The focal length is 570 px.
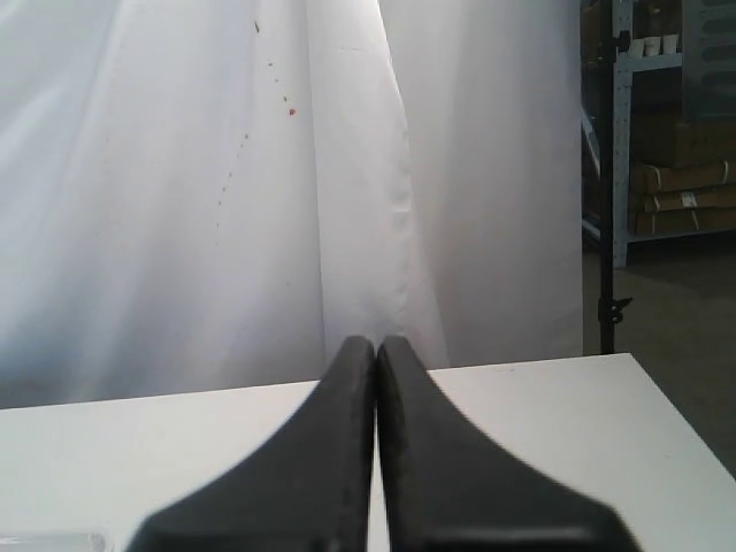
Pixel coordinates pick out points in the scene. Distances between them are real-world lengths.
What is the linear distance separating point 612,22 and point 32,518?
0.94 metres

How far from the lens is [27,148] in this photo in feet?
2.67

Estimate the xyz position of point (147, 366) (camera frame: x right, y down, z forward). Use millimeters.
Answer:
(-351, 183, 913)

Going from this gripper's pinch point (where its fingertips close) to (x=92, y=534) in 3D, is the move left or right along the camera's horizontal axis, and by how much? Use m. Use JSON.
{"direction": "left", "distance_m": 0.238}

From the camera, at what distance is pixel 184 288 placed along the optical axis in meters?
0.88

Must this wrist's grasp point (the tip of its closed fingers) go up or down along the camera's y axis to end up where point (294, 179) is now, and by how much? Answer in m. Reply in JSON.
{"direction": "up", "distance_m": 0.139}

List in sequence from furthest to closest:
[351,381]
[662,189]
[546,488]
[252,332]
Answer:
[662,189], [252,332], [351,381], [546,488]

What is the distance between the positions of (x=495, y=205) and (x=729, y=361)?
1.59 meters

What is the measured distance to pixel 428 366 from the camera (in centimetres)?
87.6

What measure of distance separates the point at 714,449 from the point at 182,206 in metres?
1.56

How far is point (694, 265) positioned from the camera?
2842mm

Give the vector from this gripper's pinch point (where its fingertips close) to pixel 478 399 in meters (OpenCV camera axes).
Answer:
(0.123, 0.131, 0.515)

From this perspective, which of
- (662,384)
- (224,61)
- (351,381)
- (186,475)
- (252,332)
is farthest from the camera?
(662,384)

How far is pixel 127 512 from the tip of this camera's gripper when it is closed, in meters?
0.50

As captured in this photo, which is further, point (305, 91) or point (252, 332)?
point (252, 332)

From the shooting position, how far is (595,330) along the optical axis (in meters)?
0.98

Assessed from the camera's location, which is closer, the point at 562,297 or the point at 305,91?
the point at 305,91

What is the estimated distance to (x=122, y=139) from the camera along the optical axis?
2.670 feet

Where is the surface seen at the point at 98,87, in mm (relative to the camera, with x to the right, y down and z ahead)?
(-372, -227, 791)

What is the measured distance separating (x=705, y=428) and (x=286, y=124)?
1.56 meters

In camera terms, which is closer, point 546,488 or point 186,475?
point 546,488

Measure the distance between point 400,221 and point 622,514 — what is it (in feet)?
1.51

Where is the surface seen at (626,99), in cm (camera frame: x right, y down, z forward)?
(124.6, -73.5, 275.1)

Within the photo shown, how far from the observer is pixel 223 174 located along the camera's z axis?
831mm

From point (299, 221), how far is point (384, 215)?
13.2 centimetres

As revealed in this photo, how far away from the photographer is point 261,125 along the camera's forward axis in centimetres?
80.5

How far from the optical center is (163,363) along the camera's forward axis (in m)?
0.91
